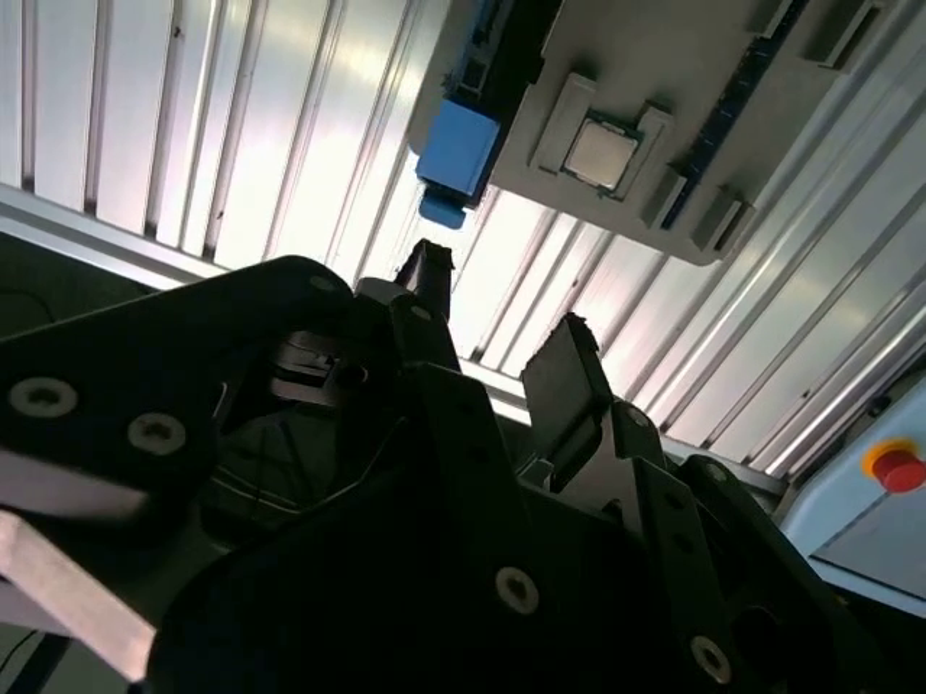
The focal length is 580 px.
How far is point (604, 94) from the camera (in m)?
0.318
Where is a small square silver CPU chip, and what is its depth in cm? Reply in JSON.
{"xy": [602, 151], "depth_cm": 32.6}
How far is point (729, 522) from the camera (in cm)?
10.5
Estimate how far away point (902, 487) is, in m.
0.390
